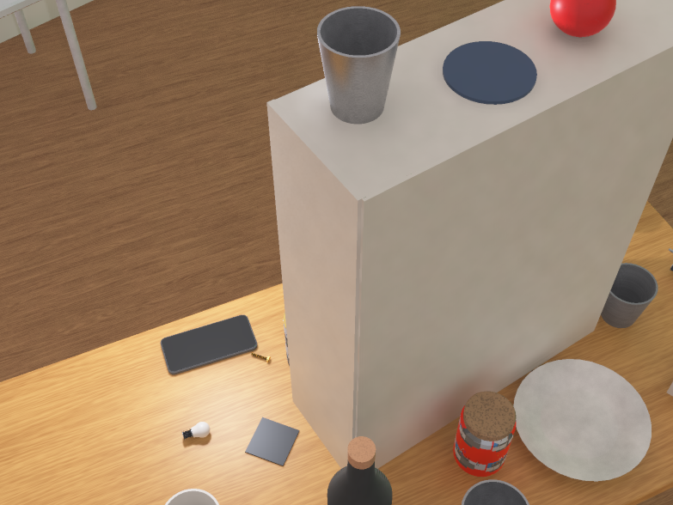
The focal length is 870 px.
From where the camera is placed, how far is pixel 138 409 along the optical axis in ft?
4.22

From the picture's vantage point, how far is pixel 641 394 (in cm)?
129.8

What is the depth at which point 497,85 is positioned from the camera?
2.782 ft

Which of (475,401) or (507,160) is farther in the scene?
(475,401)

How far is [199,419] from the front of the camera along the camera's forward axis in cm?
127.4

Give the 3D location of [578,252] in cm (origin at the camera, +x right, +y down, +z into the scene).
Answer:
(31.2, 0.1, 111.7)

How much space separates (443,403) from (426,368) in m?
0.14

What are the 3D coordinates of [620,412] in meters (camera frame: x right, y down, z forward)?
(0.417, 0.236, 1.271)

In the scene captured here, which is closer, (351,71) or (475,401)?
(351,71)

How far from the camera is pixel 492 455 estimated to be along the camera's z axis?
1159 millimetres

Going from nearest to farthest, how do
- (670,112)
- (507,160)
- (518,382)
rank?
(507,160), (670,112), (518,382)

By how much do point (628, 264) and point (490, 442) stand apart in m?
0.41

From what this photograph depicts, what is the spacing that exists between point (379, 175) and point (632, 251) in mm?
839

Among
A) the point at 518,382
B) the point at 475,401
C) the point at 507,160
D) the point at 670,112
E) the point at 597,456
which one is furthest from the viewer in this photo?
the point at 518,382

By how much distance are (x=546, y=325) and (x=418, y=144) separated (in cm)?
52.2

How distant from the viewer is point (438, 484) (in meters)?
1.21

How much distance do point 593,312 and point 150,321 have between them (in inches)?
49.72

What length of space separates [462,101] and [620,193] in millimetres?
331

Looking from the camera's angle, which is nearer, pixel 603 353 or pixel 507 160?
pixel 507 160

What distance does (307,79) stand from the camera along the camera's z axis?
9.265ft

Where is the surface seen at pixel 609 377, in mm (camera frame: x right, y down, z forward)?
(410, 187, 1295)

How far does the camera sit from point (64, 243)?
2.39 meters

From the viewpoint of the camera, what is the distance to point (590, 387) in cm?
129.8
